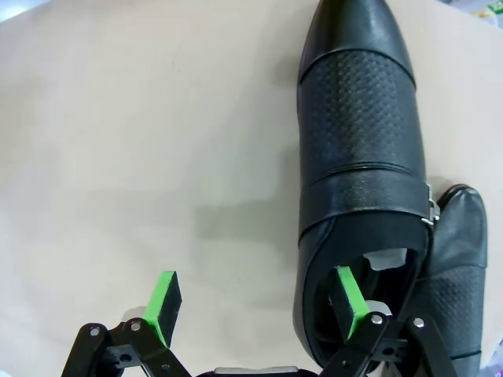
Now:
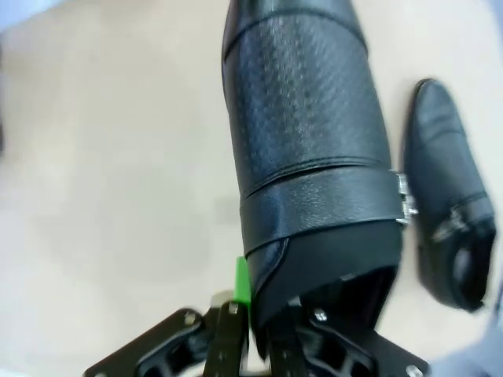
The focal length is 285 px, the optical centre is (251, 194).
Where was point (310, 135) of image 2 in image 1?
moved
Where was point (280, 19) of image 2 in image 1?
moved
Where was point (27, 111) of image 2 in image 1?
out of view
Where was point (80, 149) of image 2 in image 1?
[30, 205]
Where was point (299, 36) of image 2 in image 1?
moved
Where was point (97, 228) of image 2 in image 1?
[51, 283]
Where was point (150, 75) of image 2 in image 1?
[94, 139]
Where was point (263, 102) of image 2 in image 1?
moved
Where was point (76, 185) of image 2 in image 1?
[30, 239]
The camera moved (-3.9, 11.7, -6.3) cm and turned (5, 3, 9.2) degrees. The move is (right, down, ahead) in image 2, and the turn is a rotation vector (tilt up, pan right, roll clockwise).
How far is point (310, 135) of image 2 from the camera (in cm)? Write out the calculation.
In image 1: it moved, so can't triangulate
Estimated depth ≈ 9.2 cm
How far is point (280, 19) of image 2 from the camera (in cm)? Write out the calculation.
In image 1: it moved, so can't triangulate
Estimated depth ≈ 9.3 cm
